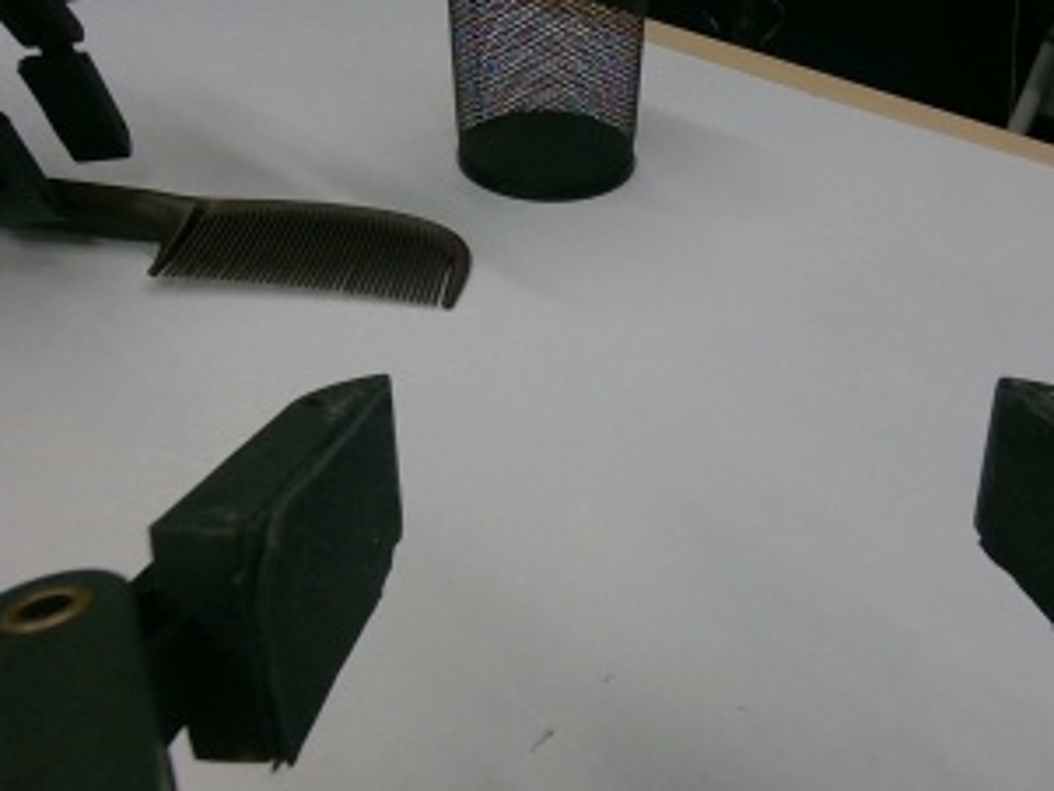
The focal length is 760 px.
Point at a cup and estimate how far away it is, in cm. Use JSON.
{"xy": [548, 8], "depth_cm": 27.8}
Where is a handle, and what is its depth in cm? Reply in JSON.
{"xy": [110, 211], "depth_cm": 27.6}
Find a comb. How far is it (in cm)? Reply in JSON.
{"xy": [351, 250], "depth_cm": 28.1}
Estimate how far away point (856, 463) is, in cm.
22.6
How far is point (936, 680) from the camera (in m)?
0.177
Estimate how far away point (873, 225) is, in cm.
33.4
